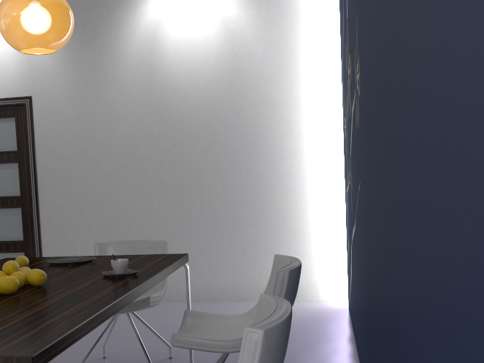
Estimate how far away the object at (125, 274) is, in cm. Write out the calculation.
Edge pixels: (103, 274), (138, 272)
Physical span ≈ 16.5 cm
Span in pixels = √((138 - 103)² + (274 - 272)²) = 35 px
Focal length ≈ 650 px
Distance from the camera = focal length × physical span / span in pixels = 650 × 16.5 / 35 = 306.4 cm
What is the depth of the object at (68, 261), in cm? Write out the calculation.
Edge pixels: (48, 260), (94, 260)
Physical span ≈ 25.2 cm
Span in pixels = 94 - 48 = 46 px
Distance from the camera = focal length × physical span / span in pixels = 650 × 25.2 / 46 = 356.1 cm
